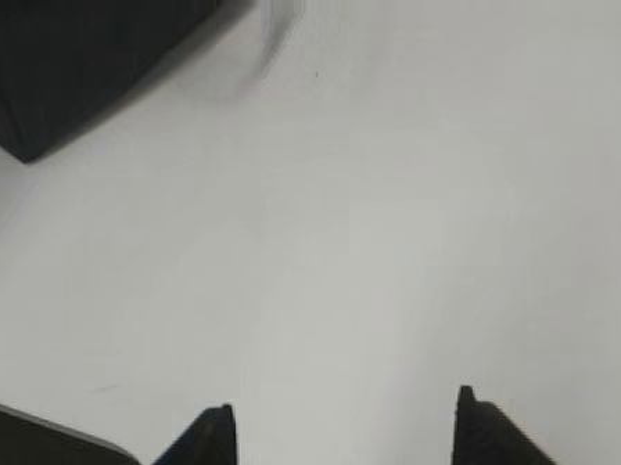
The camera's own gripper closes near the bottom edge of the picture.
The lunch bag seen at (x=38, y=62) lies ahead of the gripper tips, along the gripper axis, by three hundred six millimetres.
The in-plane displacement between the gripper axis and the lunch bag seen at (x=38, y=62) amounts to one hundred sixty-four millimetres to the left and thirty-nine millimetres up.
